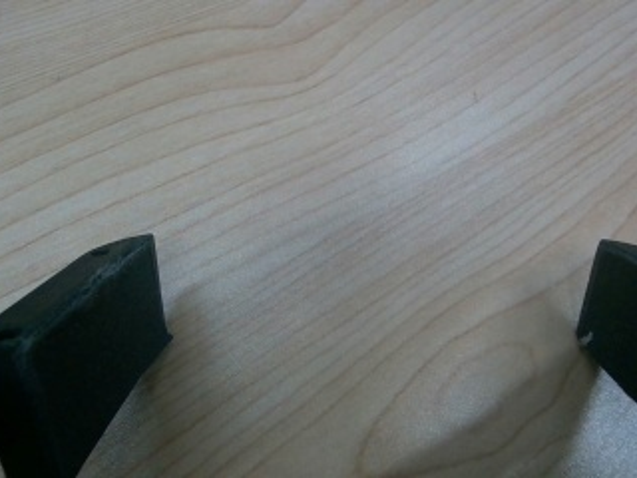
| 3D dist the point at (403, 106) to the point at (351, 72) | 0.8 in |
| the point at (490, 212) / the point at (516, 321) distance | 1.1 in |
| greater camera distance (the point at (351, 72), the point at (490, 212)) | The point at (351, 72) |
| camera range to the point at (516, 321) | 3.8 in |
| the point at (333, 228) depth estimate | 4.2 in |
